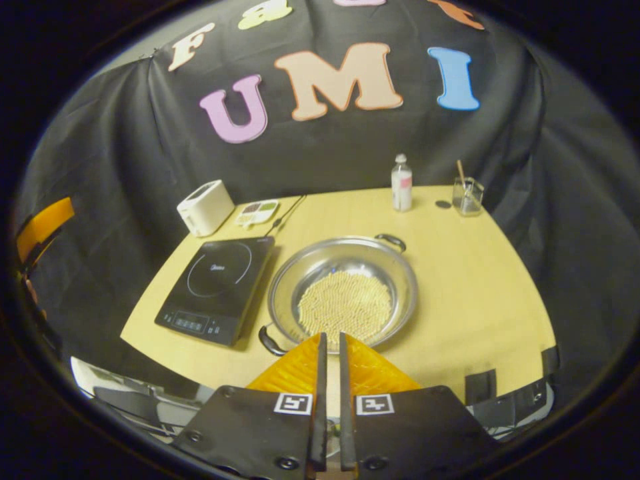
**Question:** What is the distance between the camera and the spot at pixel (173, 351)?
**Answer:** 368 mm

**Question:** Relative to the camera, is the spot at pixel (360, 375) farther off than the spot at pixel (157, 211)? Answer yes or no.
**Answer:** No

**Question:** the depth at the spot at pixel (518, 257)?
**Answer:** 366 mm

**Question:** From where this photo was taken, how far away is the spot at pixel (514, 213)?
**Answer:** 617 mm

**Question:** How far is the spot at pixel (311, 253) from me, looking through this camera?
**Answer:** 487 mm

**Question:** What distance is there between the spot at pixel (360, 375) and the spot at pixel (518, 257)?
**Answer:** 558 mm

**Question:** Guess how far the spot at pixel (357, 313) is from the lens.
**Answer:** 387 mm

